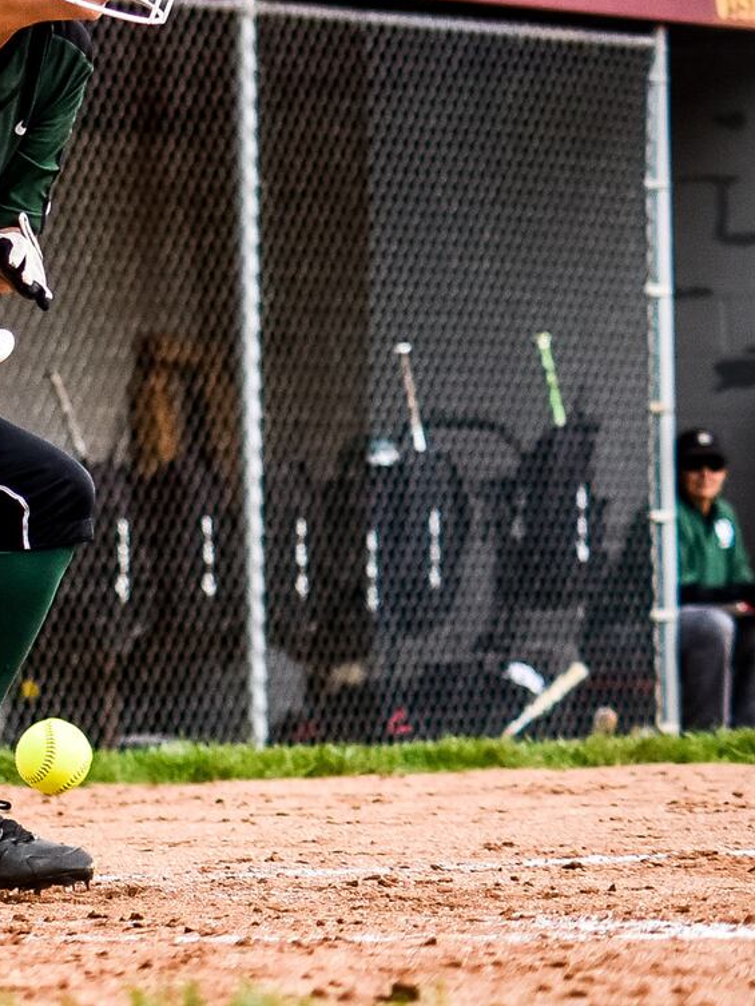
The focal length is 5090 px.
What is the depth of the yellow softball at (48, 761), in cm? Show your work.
Edge pixels: (53, 717), (53, 795)
True span ≈ 15.3 cm
Span in pixels = 795 − 717 = 78 px
Depth = focal length × true span ÷ span in pixels = 5090 × 15.3 ÷ 78 = 998.4 cm
